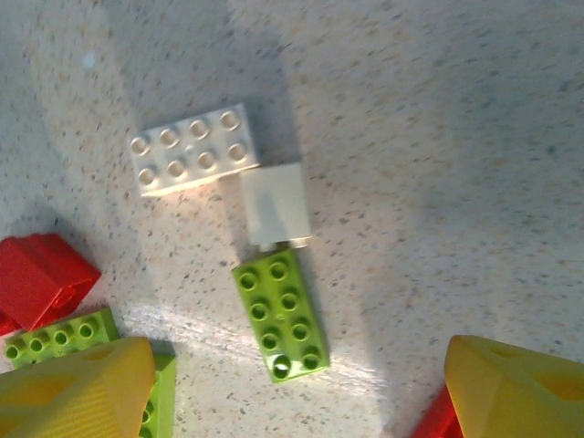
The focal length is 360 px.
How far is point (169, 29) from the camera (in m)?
0.195
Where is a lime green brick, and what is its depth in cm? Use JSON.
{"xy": [157, 419], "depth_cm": 19.0}
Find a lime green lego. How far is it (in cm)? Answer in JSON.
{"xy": [270, 285], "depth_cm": 17.9}
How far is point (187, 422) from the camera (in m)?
0.209
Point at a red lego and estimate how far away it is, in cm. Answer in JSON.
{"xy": [46, 278], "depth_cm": 17.8}
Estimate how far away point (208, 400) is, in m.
0.207
